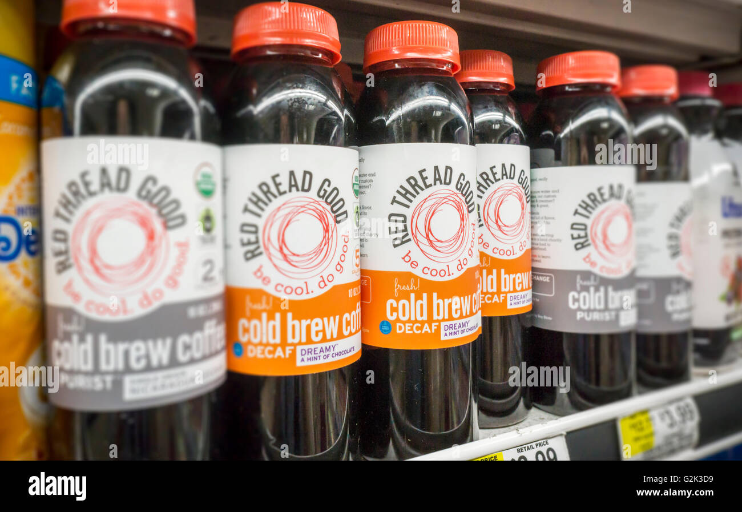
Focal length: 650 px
Q: Could you tell me how long the orange bottle cap at pixel (x=412, y=43) is in the real world?
A: 3.6cm
Q: real length of the plastic bottle at pixel (x=416, y=246)?
A: 17.1cm
Q: From the camera, how far is the plastic bottle at pixel (x=416, y=246)?
A: 25.2cm
